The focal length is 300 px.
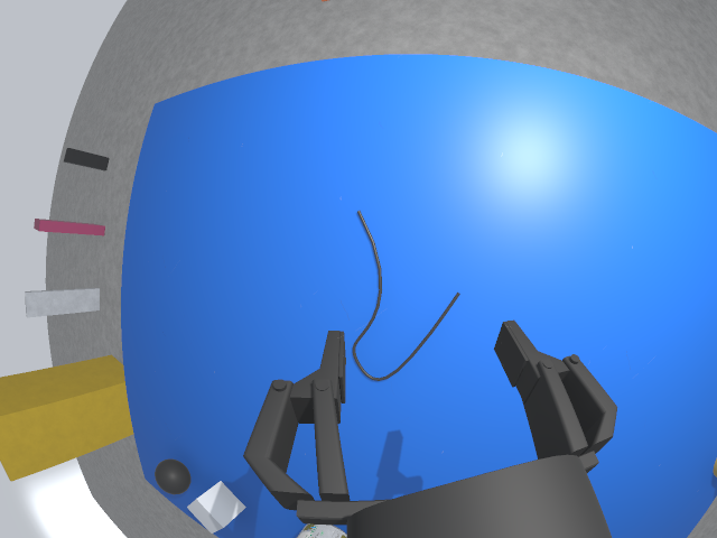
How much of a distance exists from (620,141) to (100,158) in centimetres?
266.5

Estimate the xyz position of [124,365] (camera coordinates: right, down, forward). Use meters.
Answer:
(-0.455, 0.189, 0.431)

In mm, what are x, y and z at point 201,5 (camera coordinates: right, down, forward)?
(-1160, -1944, 1344)

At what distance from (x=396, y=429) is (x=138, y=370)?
1.511 ft

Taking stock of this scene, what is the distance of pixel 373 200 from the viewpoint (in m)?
0.274

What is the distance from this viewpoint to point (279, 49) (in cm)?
108.7

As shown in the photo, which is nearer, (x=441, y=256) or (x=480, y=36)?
(x=441, y=256)

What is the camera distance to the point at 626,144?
19.0cm

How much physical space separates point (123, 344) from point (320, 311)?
1.453 ft

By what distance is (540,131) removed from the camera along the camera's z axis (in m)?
0.221

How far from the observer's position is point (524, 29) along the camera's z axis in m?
0.752

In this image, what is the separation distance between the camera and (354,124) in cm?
27.9

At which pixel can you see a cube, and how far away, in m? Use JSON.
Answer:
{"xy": [216, 508], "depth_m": 0.306}

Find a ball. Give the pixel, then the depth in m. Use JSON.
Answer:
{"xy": [173, 476], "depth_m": 0.333}

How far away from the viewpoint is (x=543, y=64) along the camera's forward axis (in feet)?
2.442

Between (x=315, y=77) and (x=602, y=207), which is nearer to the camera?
(x=602, y=207)

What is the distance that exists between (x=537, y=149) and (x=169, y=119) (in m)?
0.524

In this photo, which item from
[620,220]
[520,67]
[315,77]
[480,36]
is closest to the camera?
[620,220]

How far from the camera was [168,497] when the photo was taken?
0.422 m
